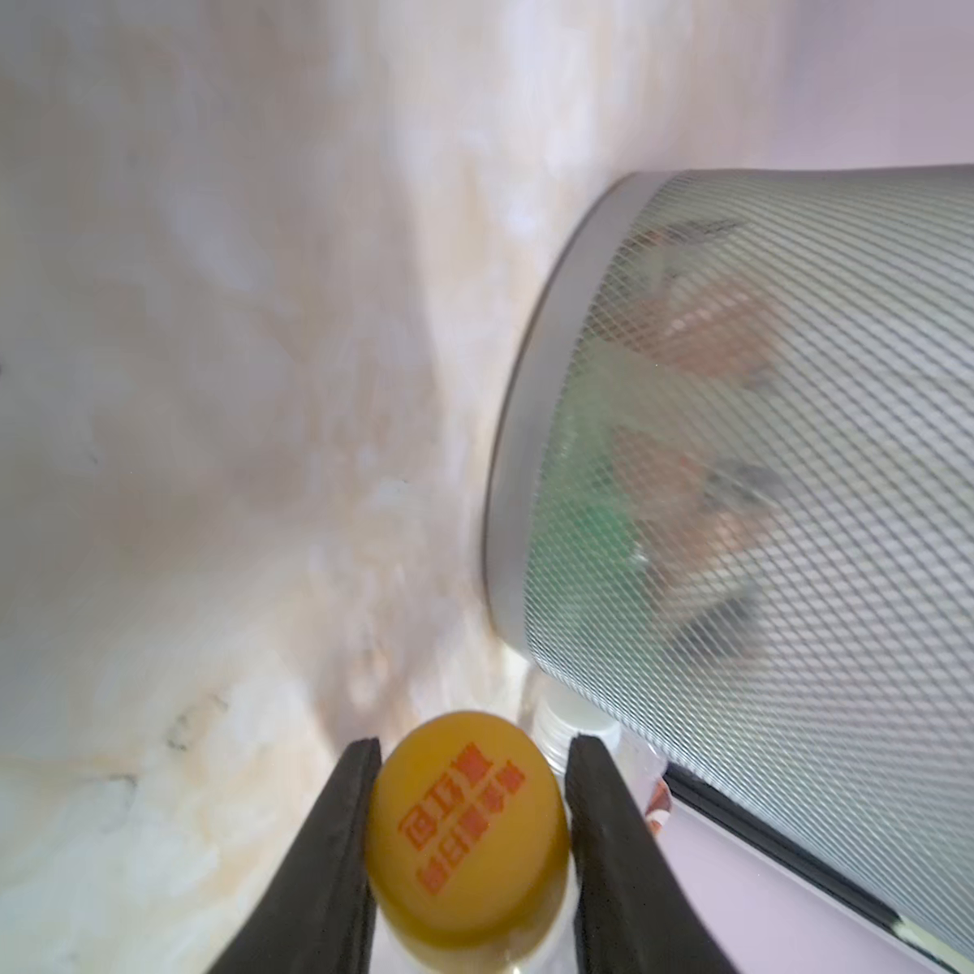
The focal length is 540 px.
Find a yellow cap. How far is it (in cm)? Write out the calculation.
Pixel: (465, 826)
Edge pixels: (366, 841), (568, 841)
Apparent size = 568 − 366 = 202 px
Real size ≈ 2.7 cm
Distance = focal length × real size / apparent size = 540 × 2.7 / 202 = 7.2 cm
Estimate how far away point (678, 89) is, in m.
0.221
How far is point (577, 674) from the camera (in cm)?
19.8
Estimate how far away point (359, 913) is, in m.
0.077
